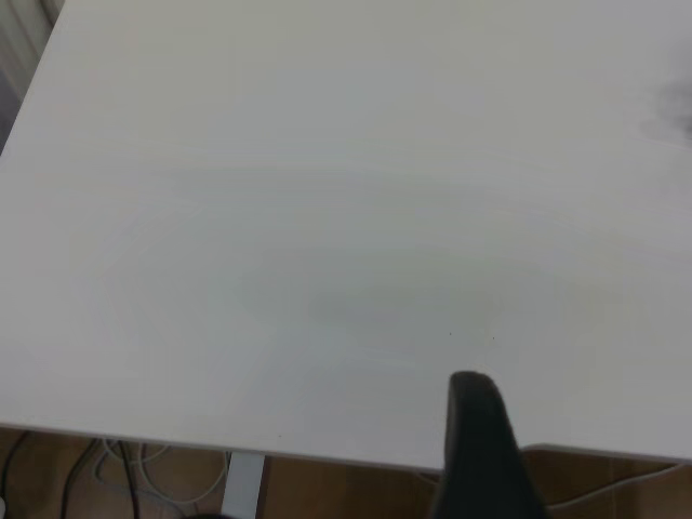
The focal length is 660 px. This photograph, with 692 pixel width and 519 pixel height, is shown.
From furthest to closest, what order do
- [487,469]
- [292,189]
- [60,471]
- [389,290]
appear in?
[60,471] > [292,189] > [389,290] > [487,469]

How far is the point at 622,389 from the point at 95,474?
1304 mm

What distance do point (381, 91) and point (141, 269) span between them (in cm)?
26.2

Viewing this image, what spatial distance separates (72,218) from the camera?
547 millimetres

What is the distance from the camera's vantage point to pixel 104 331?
19.86 inches

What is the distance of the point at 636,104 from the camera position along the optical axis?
0.590 meters

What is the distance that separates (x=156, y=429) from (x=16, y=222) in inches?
8.54

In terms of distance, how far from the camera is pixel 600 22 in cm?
63.2

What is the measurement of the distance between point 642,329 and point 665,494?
1.129 meters

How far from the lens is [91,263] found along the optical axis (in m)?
0.530

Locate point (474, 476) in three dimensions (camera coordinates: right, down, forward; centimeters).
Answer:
(1.6, 2.8, 9.1)

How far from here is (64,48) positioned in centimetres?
62.7

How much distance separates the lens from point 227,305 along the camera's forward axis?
1.681 ft

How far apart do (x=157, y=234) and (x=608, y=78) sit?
419 mm

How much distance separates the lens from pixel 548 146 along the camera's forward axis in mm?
572

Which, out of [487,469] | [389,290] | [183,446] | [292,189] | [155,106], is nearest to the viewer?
[487,469]

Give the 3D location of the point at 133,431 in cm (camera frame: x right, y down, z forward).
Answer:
(-15.5, 11.7, 47.2)

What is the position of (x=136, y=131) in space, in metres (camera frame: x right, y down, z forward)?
(-0.190, -0.119, 0.585)

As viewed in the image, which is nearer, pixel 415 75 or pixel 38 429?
pixel 38 429

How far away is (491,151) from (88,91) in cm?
36.5

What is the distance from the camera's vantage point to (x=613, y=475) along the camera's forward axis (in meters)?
1.454

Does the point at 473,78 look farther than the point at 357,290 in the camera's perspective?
Yes

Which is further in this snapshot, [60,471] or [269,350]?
[60,471]
